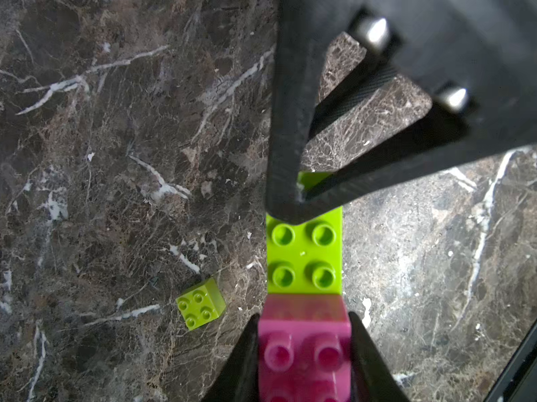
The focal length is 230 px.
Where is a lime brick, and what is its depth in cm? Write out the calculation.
Pixel: (200, 302)
Opposite edges: (192, 286), (209, 321)
Apparent span = sqrt((209 - 192)**2 + (321 - 286)**2) = 39 px
Actual span ~ 3.4 cm
Depth = focal length * actual span / apparent span = 230 * 3.4 / 39 = 20.1 cm
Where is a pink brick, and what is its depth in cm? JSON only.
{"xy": [303, 325], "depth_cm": 7.7}
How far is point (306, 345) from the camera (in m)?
0.077
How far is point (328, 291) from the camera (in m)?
0.091
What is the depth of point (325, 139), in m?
0.214
